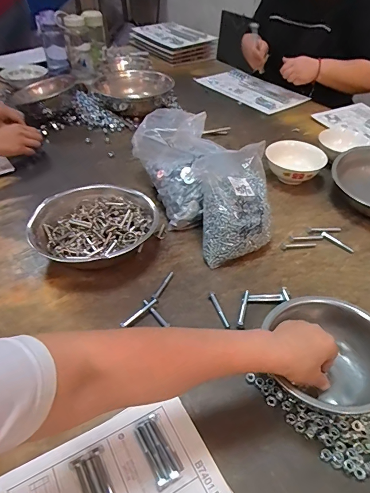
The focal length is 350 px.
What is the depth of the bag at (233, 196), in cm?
67.3
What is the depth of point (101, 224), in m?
0.635
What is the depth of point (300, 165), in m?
0.833
